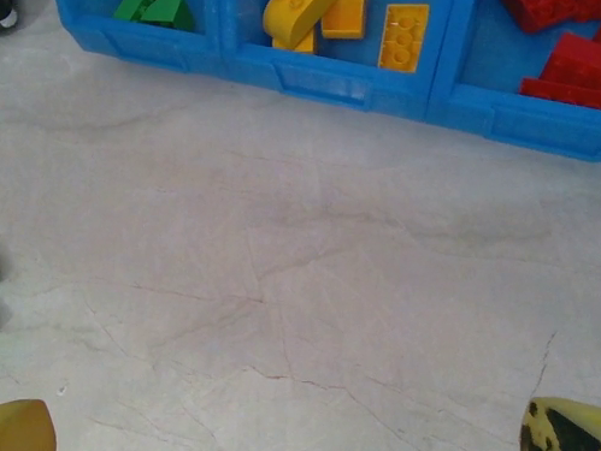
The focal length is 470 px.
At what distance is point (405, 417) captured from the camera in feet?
0.96

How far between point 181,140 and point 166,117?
0.03 meters

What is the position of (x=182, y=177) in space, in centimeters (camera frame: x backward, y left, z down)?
(-38.1, 9.6, -3.9)

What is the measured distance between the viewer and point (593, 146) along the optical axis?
30.6cm

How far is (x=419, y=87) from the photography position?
0.31 metres

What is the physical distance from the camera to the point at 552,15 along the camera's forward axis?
1.194 feet

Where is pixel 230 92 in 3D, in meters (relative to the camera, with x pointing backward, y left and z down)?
(-0.405, 0.060, -0.114)

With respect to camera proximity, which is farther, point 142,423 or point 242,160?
point 242,160

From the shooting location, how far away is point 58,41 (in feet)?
1.51

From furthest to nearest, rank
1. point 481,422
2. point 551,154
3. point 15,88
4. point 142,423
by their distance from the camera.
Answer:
point 15,88
point 551,154
point 142,423
point 481,422

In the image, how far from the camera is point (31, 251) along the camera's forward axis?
377 mm

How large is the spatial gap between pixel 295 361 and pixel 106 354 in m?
0.14

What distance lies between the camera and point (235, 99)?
0.40 metres

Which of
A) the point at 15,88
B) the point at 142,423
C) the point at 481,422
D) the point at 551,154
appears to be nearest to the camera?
the point at 481,422

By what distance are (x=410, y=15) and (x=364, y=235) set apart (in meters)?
0.18

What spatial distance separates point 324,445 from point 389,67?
275mm

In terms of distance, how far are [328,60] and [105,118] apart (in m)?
0.21

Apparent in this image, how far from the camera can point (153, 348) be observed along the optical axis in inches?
13.09

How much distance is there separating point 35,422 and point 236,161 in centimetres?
30.8

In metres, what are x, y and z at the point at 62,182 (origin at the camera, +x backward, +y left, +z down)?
(-0.398, 0.205, -0.037)

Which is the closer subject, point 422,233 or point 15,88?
point 422,233

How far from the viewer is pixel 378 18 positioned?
1.330ft

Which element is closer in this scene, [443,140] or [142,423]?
[142,423]
